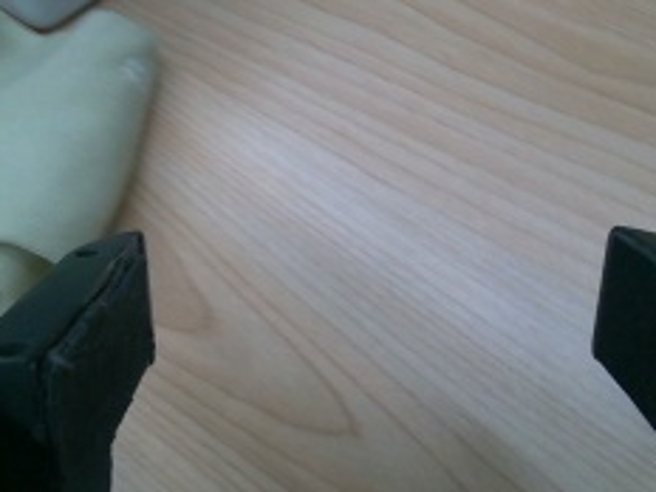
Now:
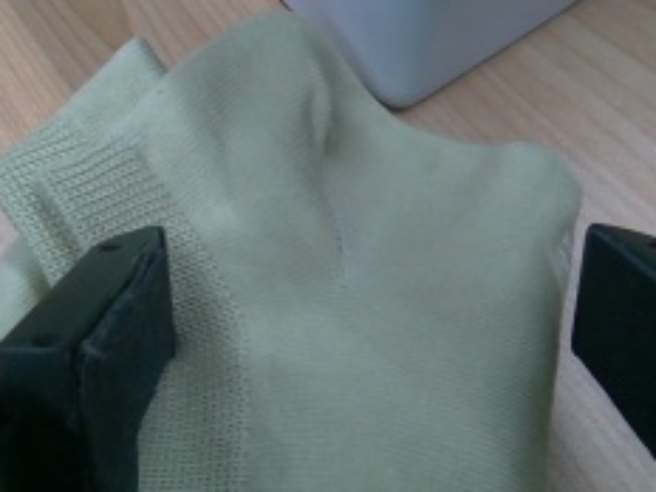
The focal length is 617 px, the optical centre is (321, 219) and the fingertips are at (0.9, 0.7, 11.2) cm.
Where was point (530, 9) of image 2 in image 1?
out of view
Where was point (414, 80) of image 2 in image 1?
[46, 4]
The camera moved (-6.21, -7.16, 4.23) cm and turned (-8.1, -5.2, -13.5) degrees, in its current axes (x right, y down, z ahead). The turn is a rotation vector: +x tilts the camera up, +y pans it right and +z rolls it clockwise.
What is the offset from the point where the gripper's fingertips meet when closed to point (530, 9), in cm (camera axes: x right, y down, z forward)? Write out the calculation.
Same point in image 1: out of view, so can't triangulate
Depth ≈ 13.4 cm
Right of the camera = (x - centre x) · depth / focal length = (530 - 321) · 13.4 / 617 = 4.5 cm
Down from the camera = (y - centre y) · depth / focal length = (9 - 219) · 13.4 / 617 = -4.6 cm
Offset = (right, down, depth) - fingertips = (4.5, -4.6, 13.4) - (0.9, 0.7, 11.2) = (3.6, -5.3, 2.2) cm
If I closed now, would that point be between the fingertips? no
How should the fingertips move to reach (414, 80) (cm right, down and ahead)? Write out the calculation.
Same point in image 1: (46, 4)
Lens distortion: small
Corrected for the turn = (46, 4) rotated by (8.1, 5.2, 13.5) degrees = (163, -145)
Parallax in x = 163 - 414 = -251 px
Pixels from centre = 163 - 321 = -158 px
Depth = (focal length · move right - pixels from centre · move ahead) / parallax = (617 · (-6.21) - (-158) · 4.23) / (-251) = (-3831.57 - (-668.34)) / (-251) = -3163.23 / (-251) = 12.6 cm
Right of the camera = (x - centre x) · depth / focal length = (414 - 321) · 12.6 / 617 = 1.9 cm
Down from the camera = (y - centre y) · depth / focal length = (80 - 219) · 12.6 / 617 = -2.8 cm
Offset = (right, down, depth) - fingertips = (1.9, -2.8, 12.6) - (0.9, 0.7, 11.2) = (1.0, -3.5, 1.4) cm
If I closed now, would that point be between the fingertips? no
